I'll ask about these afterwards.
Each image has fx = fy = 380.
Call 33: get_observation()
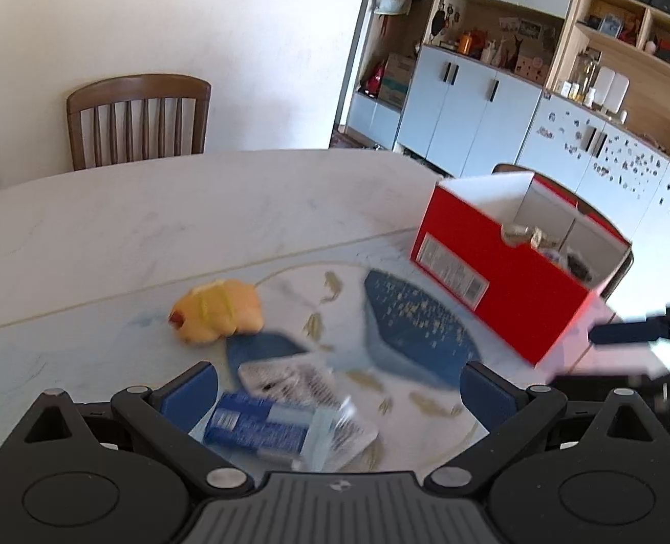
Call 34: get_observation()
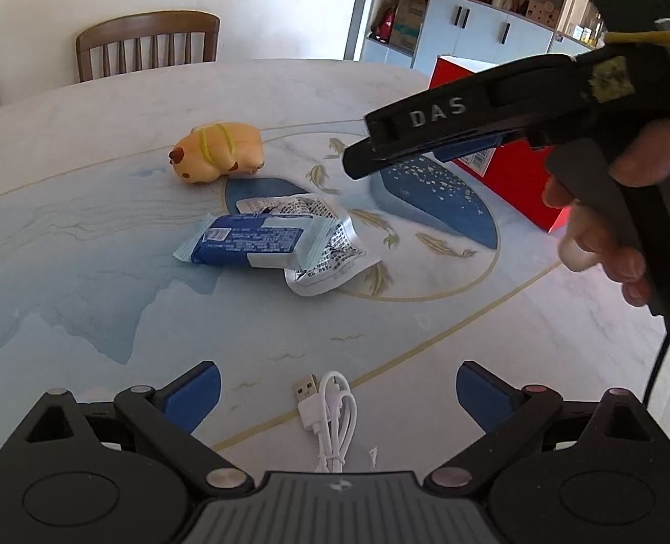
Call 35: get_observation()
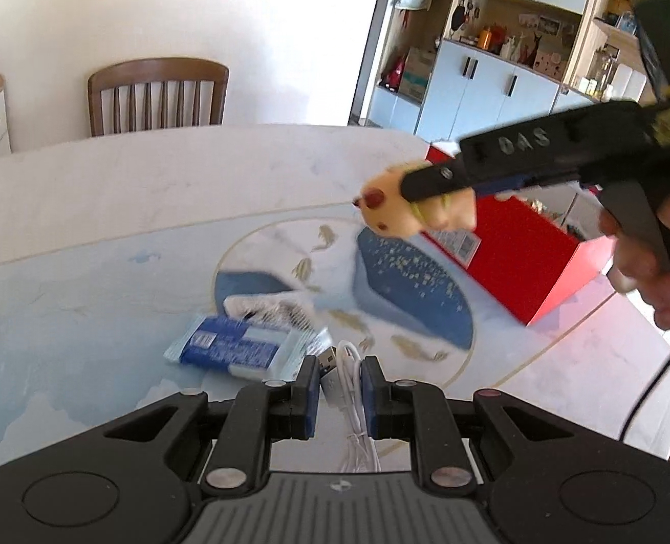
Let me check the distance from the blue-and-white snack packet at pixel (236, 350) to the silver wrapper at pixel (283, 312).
5.6 cm.
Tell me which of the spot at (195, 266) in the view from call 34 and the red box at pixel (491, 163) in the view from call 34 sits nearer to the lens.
The spot at (195, 266) in the view from call 34.
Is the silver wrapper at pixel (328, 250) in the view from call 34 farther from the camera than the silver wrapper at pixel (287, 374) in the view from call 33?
No.
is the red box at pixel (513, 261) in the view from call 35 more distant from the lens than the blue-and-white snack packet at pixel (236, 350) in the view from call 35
Yes.
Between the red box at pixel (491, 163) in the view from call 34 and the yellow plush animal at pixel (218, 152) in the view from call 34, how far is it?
27.5 cm.
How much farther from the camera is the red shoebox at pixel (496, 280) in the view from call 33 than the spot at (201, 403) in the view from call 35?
29.0 cm.
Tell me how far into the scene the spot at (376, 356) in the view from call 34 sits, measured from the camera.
21.2 cm.
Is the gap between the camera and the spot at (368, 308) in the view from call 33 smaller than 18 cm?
No.
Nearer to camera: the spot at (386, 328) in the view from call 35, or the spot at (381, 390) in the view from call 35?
The spot at (381, 390) in the view from call 35.
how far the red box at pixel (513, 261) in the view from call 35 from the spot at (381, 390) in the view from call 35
31.1 cm.
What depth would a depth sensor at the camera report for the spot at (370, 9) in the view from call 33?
255.3 cm.
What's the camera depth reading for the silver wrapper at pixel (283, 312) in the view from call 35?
29.3 cm.
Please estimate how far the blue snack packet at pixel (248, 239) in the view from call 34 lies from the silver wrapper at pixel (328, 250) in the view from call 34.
4.9 cm.
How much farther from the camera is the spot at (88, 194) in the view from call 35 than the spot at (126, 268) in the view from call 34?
16.9 cm.
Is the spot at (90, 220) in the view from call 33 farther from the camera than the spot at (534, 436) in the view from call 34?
Yes.
